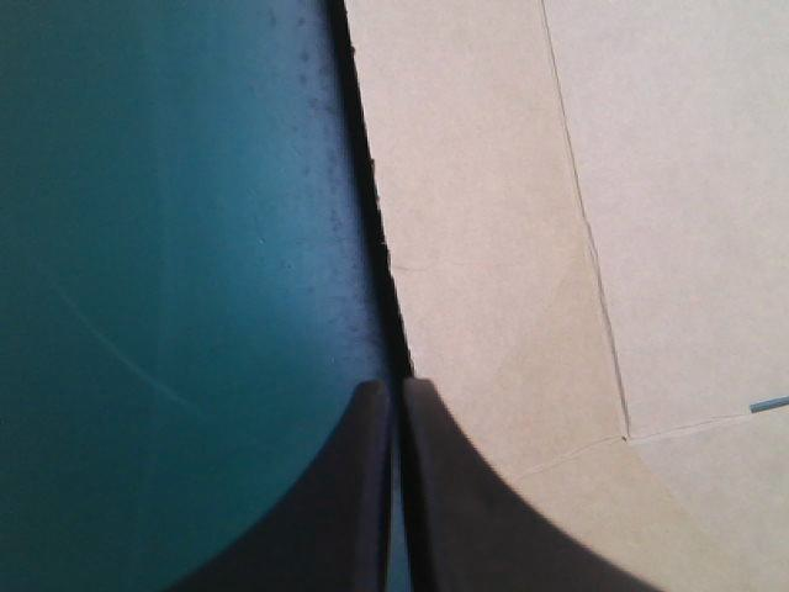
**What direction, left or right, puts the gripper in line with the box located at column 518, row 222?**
right

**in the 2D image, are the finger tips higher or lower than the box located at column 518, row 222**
lower

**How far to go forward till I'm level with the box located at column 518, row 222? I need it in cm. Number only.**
14.8

